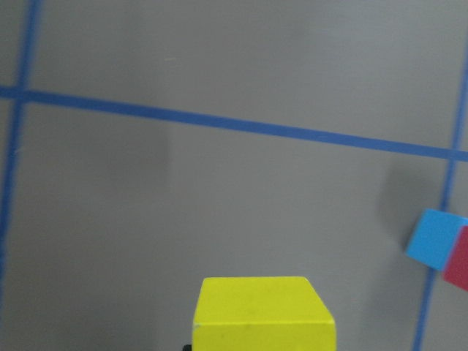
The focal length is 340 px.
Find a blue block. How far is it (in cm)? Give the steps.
Location: (433, 241)
Edges: (423, 262), (448, 213)
Apparent span = √((448 - 423)² + (262 - 213)²) = 55 px
Real span ≈ 5.1 cm
Distance from the camera = focal length · real span / apparent span = 340 · 5.1 / 55 = 31.5 cm
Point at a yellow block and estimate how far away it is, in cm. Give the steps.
Location: (265, 314)
Edges: (195, 314), (330, 314)
Apparent span = 330 - 195 = 135 px
Real span ≈ 4.8 cm
Distance from the camera = focal length · real span / apparent span = 340 · 4.8 / 135 = 12.1 cm
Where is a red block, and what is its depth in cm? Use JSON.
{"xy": [455, 274], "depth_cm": 27.6}
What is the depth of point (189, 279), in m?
0.310
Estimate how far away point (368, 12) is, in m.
0.306
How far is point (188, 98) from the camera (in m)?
0.294
